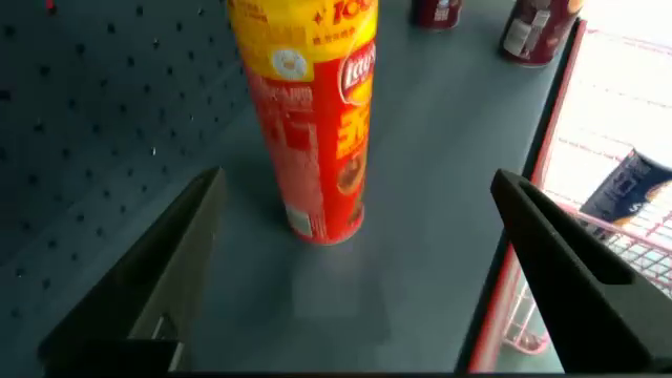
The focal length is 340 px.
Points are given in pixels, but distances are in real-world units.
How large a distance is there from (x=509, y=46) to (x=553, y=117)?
0.10 metres

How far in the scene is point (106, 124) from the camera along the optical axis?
260 mm

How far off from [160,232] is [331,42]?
0.311ft

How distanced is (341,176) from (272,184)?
125 mm

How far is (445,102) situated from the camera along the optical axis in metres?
0.36

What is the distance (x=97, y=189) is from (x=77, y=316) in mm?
248

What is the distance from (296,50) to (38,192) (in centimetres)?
22.4

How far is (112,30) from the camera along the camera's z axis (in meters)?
0.24

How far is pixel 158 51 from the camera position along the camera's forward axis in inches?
10.73

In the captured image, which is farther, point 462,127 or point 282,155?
point 462,127

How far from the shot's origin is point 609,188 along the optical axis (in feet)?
1.72

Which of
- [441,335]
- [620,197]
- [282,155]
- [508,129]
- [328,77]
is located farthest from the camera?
[620,197]

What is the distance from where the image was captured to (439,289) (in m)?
0.25

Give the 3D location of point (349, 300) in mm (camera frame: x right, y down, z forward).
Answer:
(9, 76, 252)

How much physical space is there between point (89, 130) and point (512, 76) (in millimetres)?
412

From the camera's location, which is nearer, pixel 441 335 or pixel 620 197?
pixel 441 335

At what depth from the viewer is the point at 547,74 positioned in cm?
38.2

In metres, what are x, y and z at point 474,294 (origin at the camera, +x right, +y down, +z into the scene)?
(0.099, 0.070, 0.246)

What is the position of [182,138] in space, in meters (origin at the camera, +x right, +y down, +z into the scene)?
(-0.145, -0.055, 0.323)

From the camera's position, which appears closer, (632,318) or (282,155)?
(632,318)

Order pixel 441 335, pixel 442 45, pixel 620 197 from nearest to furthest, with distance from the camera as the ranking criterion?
pixel 441 335
pixel 442 45
pixel 620 197

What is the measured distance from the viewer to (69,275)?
27.5 cm

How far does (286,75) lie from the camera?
0.15 meters
